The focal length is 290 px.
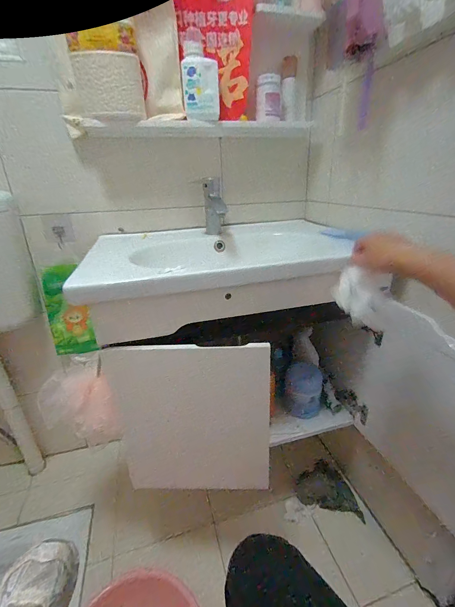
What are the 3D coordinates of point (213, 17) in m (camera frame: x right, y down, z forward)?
(-0.031, -0.660, 0.674)

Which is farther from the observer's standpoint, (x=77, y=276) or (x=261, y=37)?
(x=261, y=37)

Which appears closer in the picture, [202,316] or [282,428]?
[202,316]

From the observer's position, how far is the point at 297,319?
0.876 m

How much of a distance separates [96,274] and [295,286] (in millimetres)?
376

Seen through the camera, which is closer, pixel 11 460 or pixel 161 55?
pixel 161 55

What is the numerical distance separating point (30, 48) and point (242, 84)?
1.615 ft

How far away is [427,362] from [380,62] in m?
0.623

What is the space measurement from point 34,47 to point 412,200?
935mm

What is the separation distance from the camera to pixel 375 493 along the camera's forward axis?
2.976ft

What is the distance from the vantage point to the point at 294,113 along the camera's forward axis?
84.2 centimetres

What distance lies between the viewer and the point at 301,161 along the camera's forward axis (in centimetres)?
93.2

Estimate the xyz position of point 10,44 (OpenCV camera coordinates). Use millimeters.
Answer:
(-492, -586, 662)

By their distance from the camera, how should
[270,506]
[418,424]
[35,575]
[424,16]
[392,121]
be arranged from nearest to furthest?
[35,575] < [424,16] < [392,121] < [418,424] < [270,506]

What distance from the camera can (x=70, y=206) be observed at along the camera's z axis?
2.753ft

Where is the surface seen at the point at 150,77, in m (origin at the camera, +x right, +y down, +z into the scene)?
(-0.186, -0.549, 0.709)

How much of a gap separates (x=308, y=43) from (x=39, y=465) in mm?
1590

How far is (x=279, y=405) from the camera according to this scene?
0.822m

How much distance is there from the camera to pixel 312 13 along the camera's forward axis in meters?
0.735

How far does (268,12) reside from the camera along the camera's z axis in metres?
0.689

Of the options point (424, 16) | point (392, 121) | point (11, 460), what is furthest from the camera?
point (11, 460)

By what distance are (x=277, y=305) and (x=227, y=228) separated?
41.6 centimetres

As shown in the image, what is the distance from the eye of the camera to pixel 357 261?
47.7 centimetres
